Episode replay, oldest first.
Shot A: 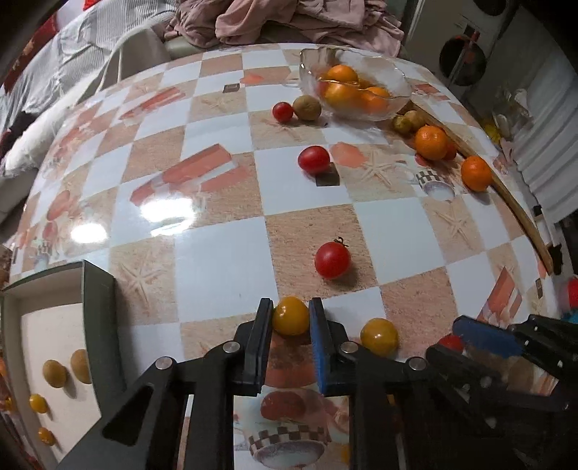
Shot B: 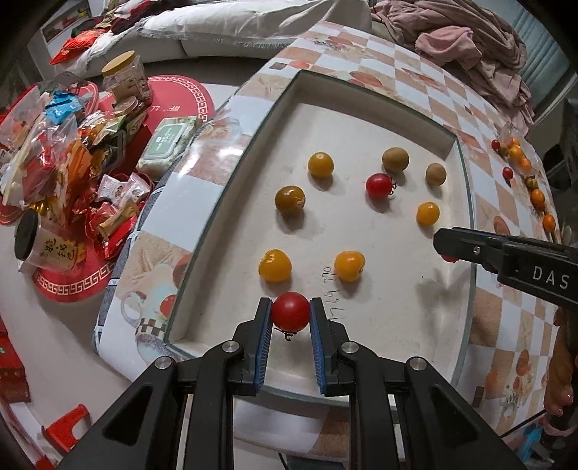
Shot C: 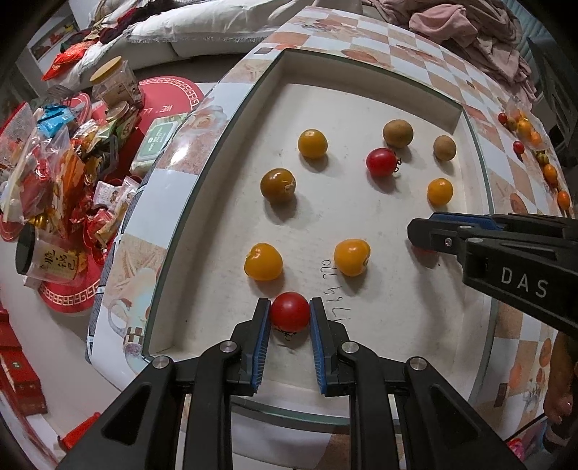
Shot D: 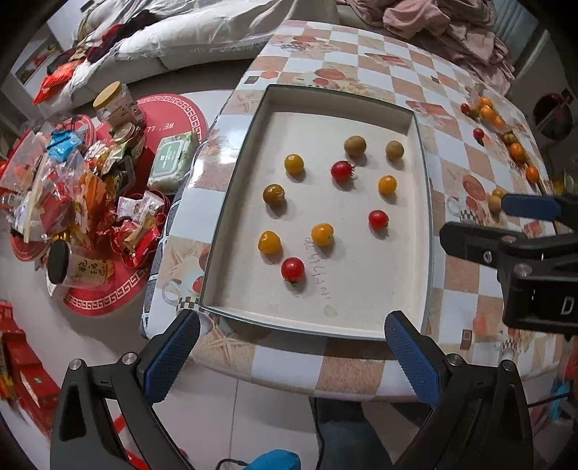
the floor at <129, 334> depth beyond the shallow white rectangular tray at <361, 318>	51.6 cm.
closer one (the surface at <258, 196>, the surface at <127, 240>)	The surface at <258, 196>.
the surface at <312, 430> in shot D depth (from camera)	64.8 cm.
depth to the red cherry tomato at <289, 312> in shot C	11.0 cm.
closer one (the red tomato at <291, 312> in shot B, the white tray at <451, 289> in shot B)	The red tomato.
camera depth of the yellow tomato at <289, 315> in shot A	11.3 cm.
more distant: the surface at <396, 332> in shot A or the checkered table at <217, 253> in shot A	The checkered table at <217, 253> in shot A.
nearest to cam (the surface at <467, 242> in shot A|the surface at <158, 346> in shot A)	The surface at <158, 346> in shot A.
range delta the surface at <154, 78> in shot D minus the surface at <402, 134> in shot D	79.3 cm.
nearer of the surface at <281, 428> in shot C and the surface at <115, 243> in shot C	The surface at <281, 428> in shot C.
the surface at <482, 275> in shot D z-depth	21.6 cm.
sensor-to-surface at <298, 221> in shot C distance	14.4 cm.
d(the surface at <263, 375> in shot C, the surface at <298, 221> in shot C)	10.0 cm.
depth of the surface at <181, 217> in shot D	23.9 cm.
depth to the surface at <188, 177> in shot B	18.1 cm.
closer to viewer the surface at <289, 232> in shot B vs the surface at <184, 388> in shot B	The surface at <184, 388> in shot B.
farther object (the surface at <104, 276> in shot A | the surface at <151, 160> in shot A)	The surface at <151, 160> in shot A.
